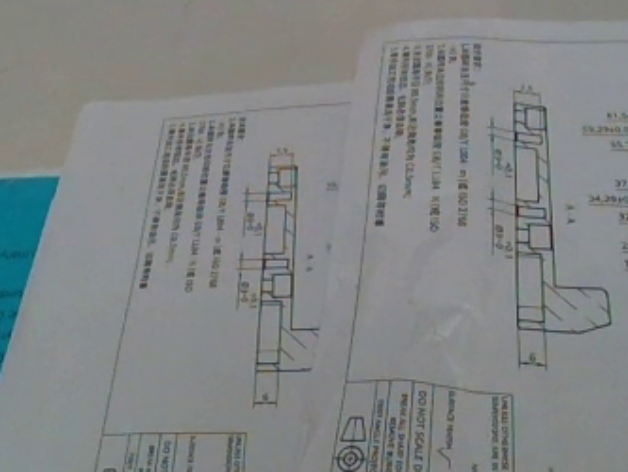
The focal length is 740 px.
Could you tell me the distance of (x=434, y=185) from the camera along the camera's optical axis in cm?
20.5

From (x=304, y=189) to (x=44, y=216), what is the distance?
7.7 cm

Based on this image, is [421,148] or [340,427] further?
[421,148]

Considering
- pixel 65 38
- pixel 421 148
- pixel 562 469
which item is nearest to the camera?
pixel 562 469

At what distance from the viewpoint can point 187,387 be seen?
0.589 ft

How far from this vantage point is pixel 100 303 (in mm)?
197

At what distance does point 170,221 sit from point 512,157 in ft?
0.32

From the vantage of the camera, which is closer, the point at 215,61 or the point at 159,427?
the point at 159,427

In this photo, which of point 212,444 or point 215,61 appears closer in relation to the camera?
point 212,444

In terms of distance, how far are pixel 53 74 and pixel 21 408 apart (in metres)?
0.12

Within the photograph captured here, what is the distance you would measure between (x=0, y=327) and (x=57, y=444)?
0.131 ft

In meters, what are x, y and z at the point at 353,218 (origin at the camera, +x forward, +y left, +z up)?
(0.202, -0.011, 0.005)

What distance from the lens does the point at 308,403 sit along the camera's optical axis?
17.3 centimetres

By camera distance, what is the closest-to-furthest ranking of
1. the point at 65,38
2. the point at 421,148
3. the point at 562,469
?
1. the point at 562,469
2. the point at 421,148
3. the point at 65,38

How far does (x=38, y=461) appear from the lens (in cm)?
17.3

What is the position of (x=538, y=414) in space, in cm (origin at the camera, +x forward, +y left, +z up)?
(16.4, -4.9, -3.9)

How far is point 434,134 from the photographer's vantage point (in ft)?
0.71

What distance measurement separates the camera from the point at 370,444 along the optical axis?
0.17 m

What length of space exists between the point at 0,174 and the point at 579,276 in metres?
0.17

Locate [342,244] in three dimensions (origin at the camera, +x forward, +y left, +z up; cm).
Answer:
(19.8, -0.7, -0.2)

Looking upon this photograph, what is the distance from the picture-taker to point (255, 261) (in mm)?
198

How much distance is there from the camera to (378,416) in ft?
0.55

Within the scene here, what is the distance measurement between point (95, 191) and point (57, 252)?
0.02 metres
